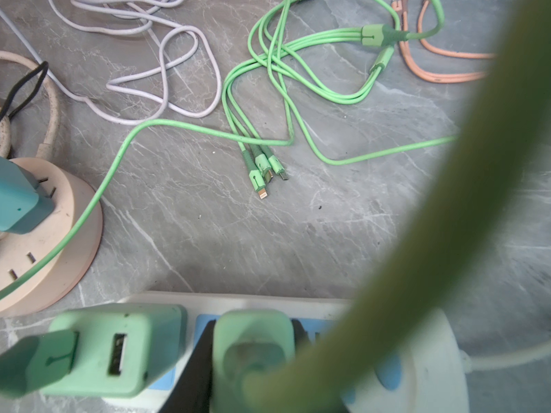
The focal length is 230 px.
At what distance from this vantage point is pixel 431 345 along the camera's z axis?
4.77 inches

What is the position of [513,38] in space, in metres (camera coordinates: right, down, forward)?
(0.204, -0.136, 0.216)

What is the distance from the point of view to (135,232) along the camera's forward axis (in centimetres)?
16.7

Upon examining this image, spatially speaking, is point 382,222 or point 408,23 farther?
point 408,23

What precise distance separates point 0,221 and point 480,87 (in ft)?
1.144

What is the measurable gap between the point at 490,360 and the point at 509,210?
0.308 ft

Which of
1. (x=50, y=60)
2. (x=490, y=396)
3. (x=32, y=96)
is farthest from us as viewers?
(x=50, y=60)

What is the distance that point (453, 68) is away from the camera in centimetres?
22.0

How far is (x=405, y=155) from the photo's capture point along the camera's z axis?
0.630 ft

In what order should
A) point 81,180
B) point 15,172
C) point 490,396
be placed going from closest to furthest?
1. point 15,172
2. point 490,396
3. point 81,180

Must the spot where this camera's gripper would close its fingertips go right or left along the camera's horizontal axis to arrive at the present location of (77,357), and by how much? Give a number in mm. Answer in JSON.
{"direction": "left", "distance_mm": 58}

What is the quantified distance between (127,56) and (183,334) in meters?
0.253

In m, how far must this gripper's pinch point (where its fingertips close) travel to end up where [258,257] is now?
0.071

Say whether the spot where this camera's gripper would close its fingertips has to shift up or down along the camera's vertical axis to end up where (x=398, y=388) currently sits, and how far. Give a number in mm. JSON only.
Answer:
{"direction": "down", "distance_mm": 31}

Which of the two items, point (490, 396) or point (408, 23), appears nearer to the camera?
point (490, 396)

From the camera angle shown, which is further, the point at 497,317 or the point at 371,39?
the point at 371,39

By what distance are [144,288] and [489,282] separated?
0.229 metres

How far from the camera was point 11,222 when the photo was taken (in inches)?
4.77

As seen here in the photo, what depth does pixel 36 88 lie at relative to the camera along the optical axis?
18.3 centimetres

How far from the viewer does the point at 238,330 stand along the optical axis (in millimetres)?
73

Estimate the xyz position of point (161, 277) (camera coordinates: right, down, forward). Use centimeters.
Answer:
(-8.1, 4.7, 15.8)

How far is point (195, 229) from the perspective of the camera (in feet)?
0.555

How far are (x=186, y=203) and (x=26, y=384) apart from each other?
0.412 feet

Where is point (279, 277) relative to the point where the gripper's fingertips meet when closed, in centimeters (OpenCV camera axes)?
(1.2, -0.2, 6.6)

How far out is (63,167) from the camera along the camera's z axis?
181 mm

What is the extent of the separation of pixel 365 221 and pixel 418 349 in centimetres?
7.7

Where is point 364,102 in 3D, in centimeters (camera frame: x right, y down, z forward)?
(7.6, -8.5, 20.7)
